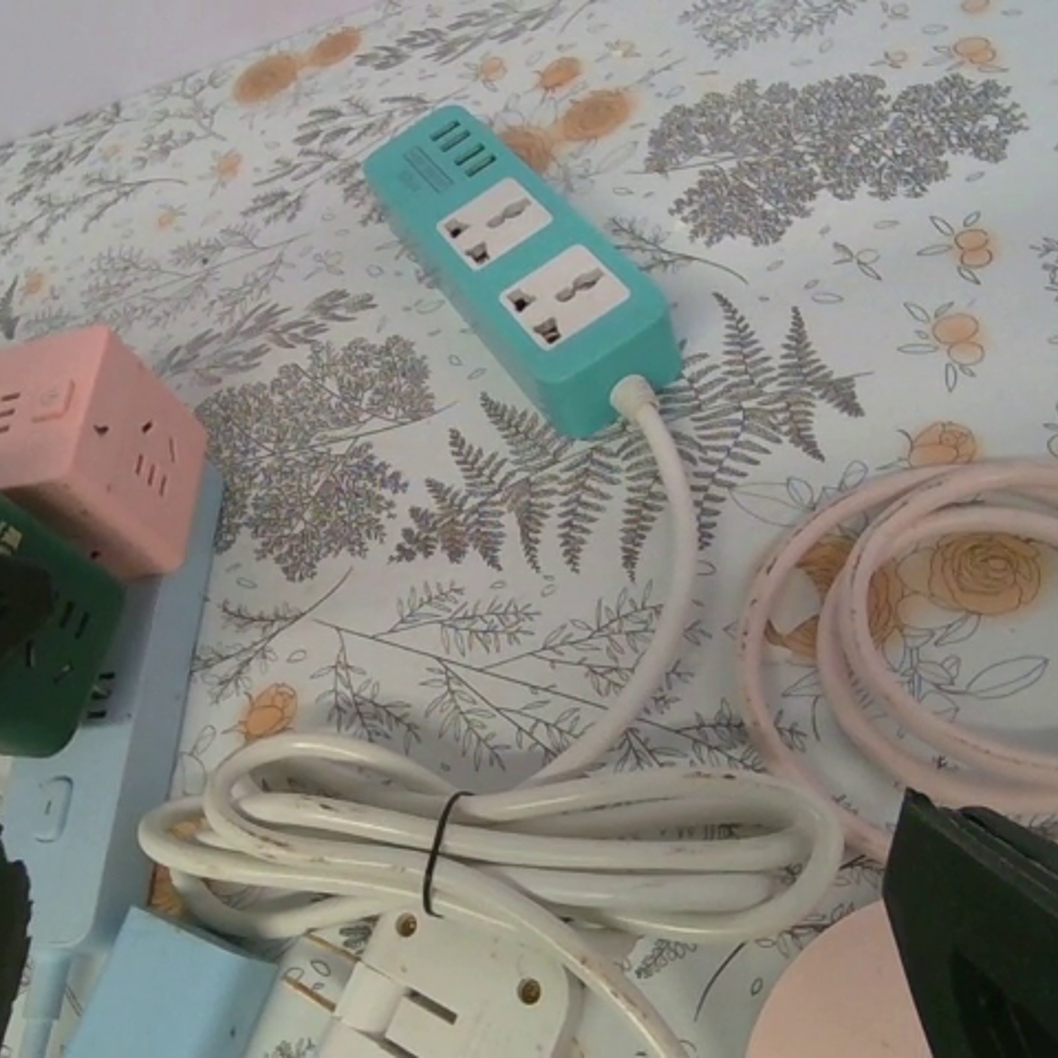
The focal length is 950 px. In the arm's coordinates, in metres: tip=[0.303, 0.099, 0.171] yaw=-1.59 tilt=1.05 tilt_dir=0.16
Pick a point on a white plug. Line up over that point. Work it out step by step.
White plug: pixel (455, 992)
Where the gripper would land: (671, 1022)
Gap right in the image ~ -0.053 m
Gap up in the image ~ 0.010 m
Image right, in the arm's axes = (cos(yaw), sin(yaw)) = (cos(-1.59), sin(-1.59)) = (-0.019, -1.000)
Image up, in the arm's axes = (-sin(yaw), cos(yaw)) = (1.000, -0.019)
Move = gap right * image right + gap up * image up = -0.053 * (-0.019, -1.000) + 0.010 * (1.000, -0.019) = (0.011, 0.053) m
Goal = tip + move = (0.303, 0.099) + (0.011, 0.053) = (0.314, 0.152) m
Length of the move = sqrt(0.011**2 + 0.053**2) = 0.054 m
Lined up before the move (within 0.02 m)? 0.054 >= 0.02, so no
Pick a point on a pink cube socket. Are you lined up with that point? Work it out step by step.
Pink cube socket: pixel (71, 435)
Where the gripper would land: (671, 1022)
Gap right in the image ~ -0.146 m
Gap up in the image ~ 0.149 m
Image right, in the arm's axes = (cos(yaw), sin(yaw)) = (cos(-1.59), sin(-1.59)) = (-0.019, -1.000)
Image up, in the arm's axes = (-sin(yaw), cos(yaw)) = (1.000, -0.019)
Move = gap right * image right + gap up * image up = -0.146 * (-0.019, -1.000) + 0.149 * (1.000, -0.019) = (0.152, 0.143) m
Goal = tip + move = (0.303, 0.099) + (0.152, 0.143) = (0.455, 0.242) m
Length of the move = sqrt(0.152**2 + 0.143**2) = 0.209 m
Lined up (within 0.02 m)? 0.209 >= 0.02, so no
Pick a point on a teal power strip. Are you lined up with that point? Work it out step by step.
Teal power strip: pixel (558, 303)
Where the gripper would land: (671, 1022)
Gap right in the image ~ -0.012 m
Gap up in the image ~ 0.211 m
Image right, in the arm's axes = (cos(yaw), sin(yaw)) = (cos(-1.59), sin(-1.59)) = (-0.019, -1.000)
Image up, in the arm's axes = (-sin(yaw), cos(yaw)) = (1.000, -0.019)
Move = gap right * image right + gap up * image up = -0.012 * (-0.019, -1.000) + 0.211 * (1.000, -0.019) = (0.211, 0.008) m
Goal = tip + move = (0.303, 0.099) + (0.211, 0.008) = (0.514, 0.107) m
Length of the move = sqrt(0.211**2 + 0.008**2) = 0.211 m
Lined up (within 0.02 m)? 0.211 >= 0.02, so no
